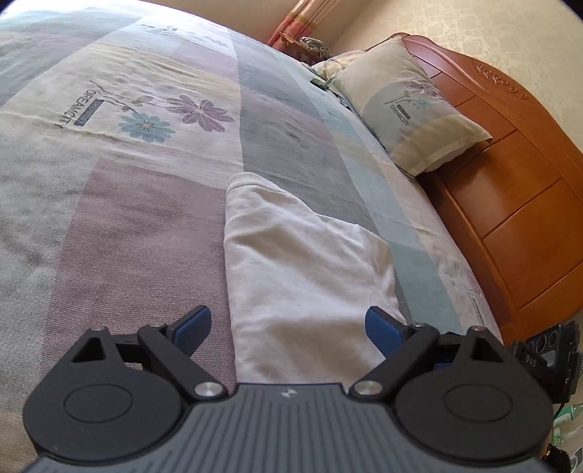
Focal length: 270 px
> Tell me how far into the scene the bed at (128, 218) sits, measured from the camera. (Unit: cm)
about 19.6 cm
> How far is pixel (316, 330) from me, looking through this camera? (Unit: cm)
about 20.3 cm
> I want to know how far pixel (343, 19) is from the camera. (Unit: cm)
about 177.1 cm
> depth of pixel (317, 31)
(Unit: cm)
about 186.5 cm
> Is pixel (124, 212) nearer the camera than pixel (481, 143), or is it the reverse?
pixel (124, 212)
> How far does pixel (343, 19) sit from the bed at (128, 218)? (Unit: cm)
about 263.9 cm
